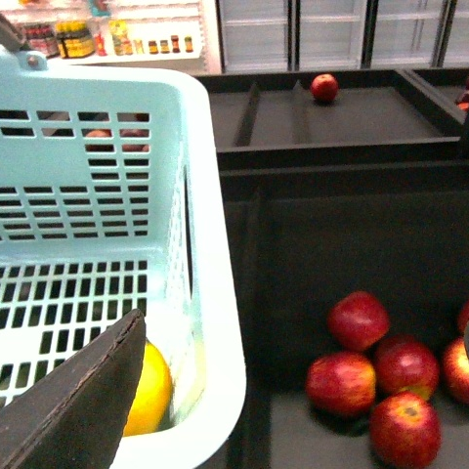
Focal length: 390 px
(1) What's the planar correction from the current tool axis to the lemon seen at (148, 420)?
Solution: left by 9.9 centimeters, then down by 18.4 centimeters
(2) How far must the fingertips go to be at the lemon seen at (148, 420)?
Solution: 23.1 centimeters
